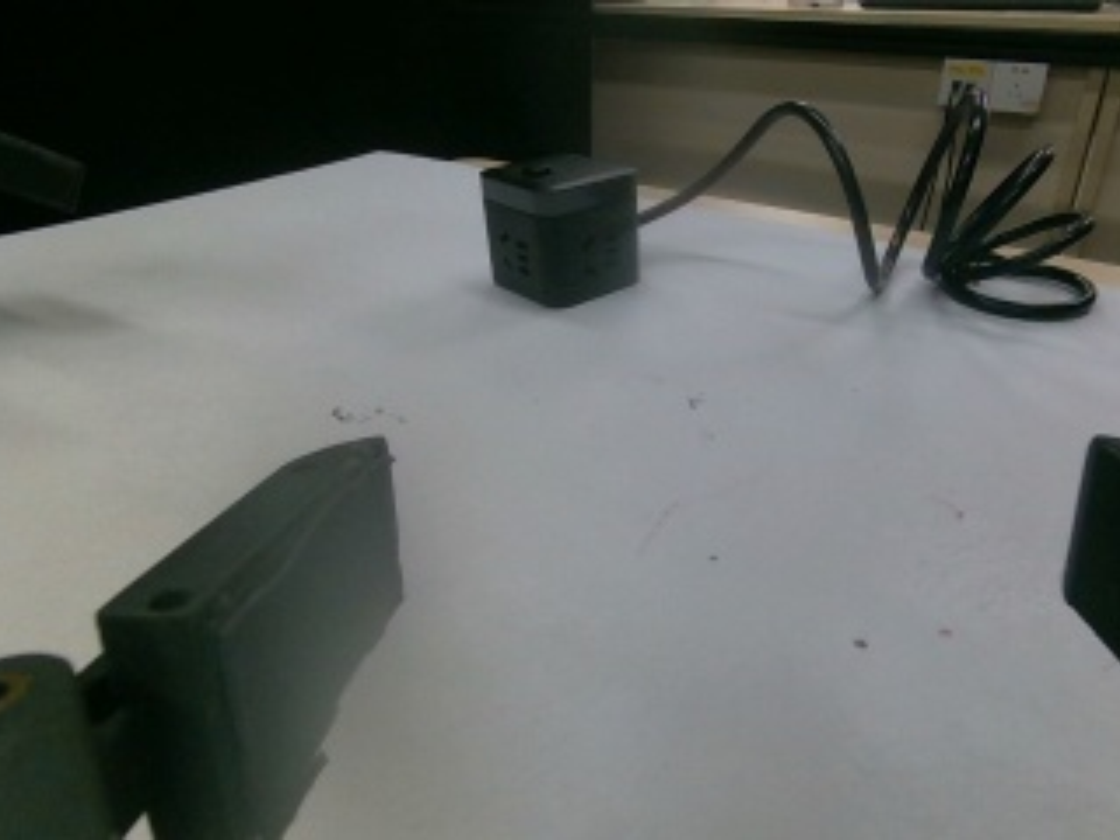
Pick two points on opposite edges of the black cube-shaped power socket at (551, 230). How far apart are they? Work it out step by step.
Physical size ≈ 7.2 cm
Opposite edges: (489, 233), (636, 228)
Apparent size = sqrt((636 - 489)^2 + (233 - 228)^2) = 147 px
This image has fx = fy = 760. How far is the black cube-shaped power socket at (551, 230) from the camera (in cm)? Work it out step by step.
Distance = focal length * physical size / apparent size = 760 * 7.2 / 147 = 37.2 cm
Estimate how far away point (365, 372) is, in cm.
30.9
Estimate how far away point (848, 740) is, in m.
0.16
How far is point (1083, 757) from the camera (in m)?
0.16
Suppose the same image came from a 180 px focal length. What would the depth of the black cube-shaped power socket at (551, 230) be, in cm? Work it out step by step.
Distance = focal length * physical size / apparent size = 180 * 7.2 / 147 = 8.8 cm
